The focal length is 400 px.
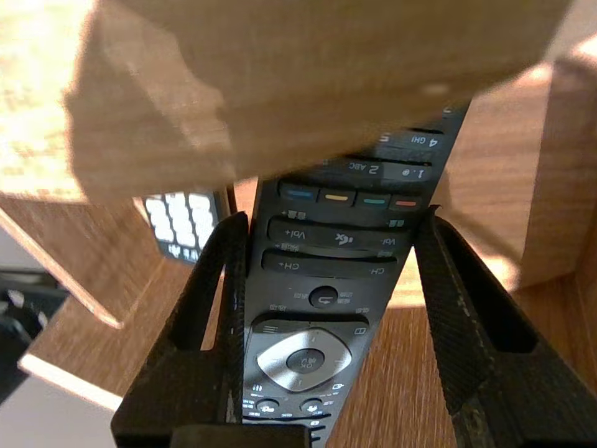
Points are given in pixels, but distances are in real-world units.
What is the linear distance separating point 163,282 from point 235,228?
0.618 feet

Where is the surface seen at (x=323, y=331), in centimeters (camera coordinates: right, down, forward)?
(0.8, 3.4, 12.5)

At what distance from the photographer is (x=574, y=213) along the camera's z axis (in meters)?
0.171

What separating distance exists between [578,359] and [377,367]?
4.06 inches

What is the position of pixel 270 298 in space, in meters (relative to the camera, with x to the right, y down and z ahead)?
(-0.008, 0.021, 0.115)

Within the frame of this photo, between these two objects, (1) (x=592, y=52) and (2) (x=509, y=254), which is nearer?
(1) (x=592, y=52)

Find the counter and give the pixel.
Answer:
(290, 62)

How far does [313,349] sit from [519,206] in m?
0.116

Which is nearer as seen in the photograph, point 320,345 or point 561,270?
point 320,345

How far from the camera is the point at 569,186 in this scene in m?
0.164

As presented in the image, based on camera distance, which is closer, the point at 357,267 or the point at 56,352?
the point at 357,267

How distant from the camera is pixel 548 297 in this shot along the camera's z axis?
0.648 feet

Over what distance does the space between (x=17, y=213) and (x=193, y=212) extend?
0.286 ft

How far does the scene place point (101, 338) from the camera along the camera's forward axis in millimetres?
245

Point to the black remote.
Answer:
[319, 292]

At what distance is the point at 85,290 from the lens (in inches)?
9.06

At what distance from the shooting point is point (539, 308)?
199 mm

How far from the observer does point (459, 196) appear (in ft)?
0.607

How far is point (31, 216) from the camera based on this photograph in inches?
7.89
